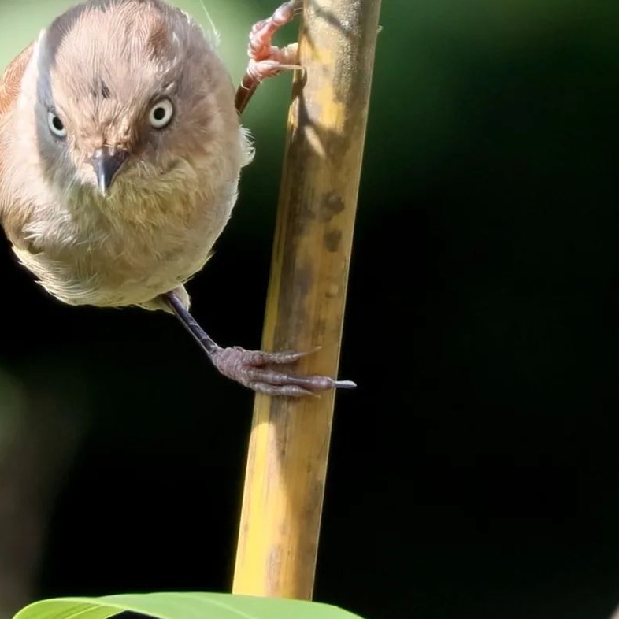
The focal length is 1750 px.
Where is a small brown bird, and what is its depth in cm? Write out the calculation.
Location: (130, 163)
Endpoints: (80, 6), (229, 377)
Size in the image = sqrt((229 - 80)^2 + (377 - 6)^2) = 400 px
Actual size ≈ 6.4 cm
Distance from the camera = focal length * actual size / size in the image = 1750 * 6.4 / 400 = 28.0 cm
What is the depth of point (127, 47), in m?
0.268
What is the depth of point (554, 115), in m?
0.349
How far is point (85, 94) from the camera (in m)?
0.265
